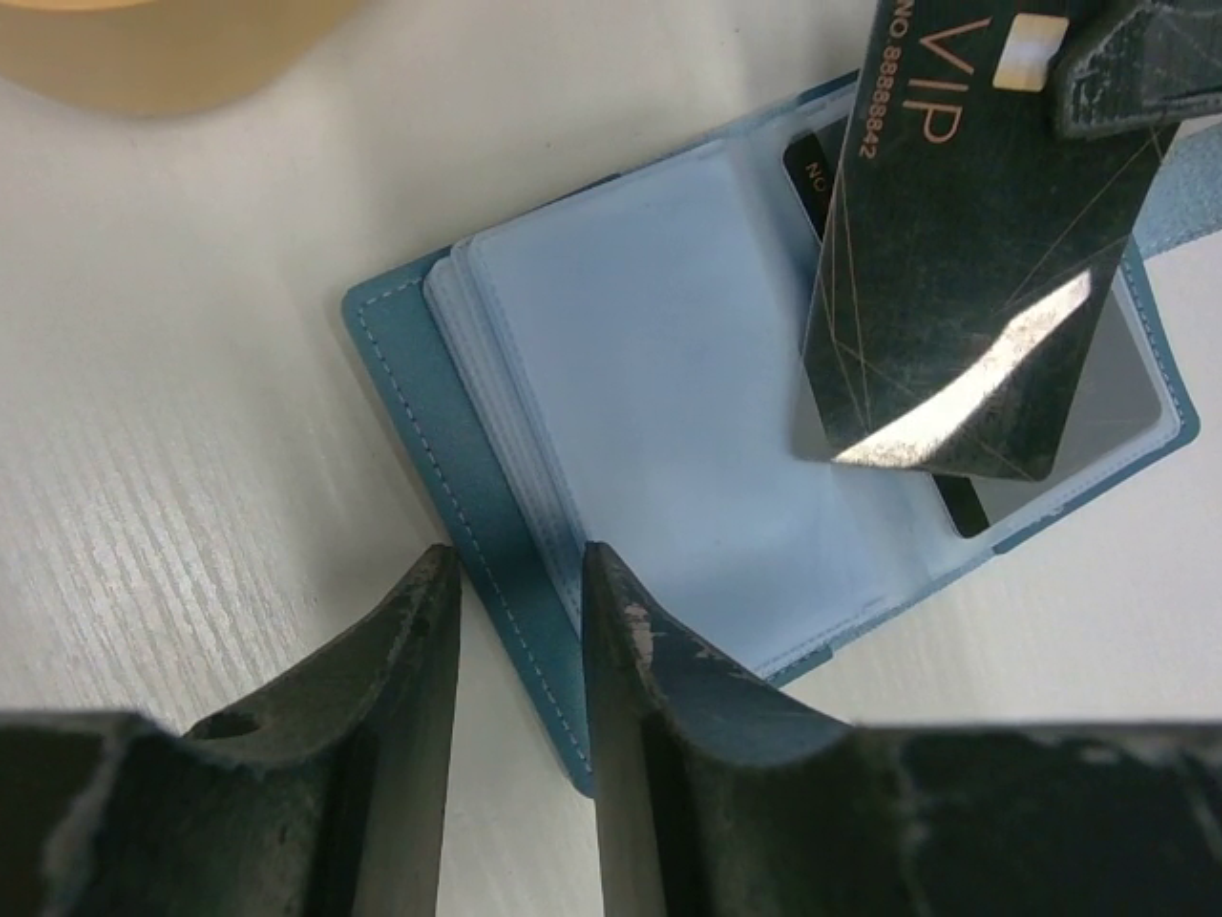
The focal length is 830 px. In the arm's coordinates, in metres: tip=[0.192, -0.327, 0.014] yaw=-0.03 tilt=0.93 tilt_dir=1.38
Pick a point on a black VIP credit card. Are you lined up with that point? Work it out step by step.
Black VIP credit card: pixel (980, 218)
Where the gripper would land if lowered straight down: (518, 563)
Offset right in the picture ≈ 0.079 m
Offset up in the picture ≈ 0.061 m
Picture right, in the arm's axes = (cos(yaw), sin(yaw)) = (cos(-0.03), sin(-0.03)) = (1.000, -0.030)
Picture up, in the arm's axes = (-sin(yaw), cos(yaw)) = (0.030, 1.000)
Move = offset right × picture right + offset up × picture up = 0.079 × (1.000, -0.030) + 0.061 × (0.030, 1.000) = (0.081, 0.059) m
Target = tip + move = (0.192, -0.327) + (0.081, 0.059) = (0.273, -0.268) m
Length of the move = √(0.081² + 0.059²) = 0.100 m
Lined up (within 0.02 m)? 0.100 ≥ 0.02, so no
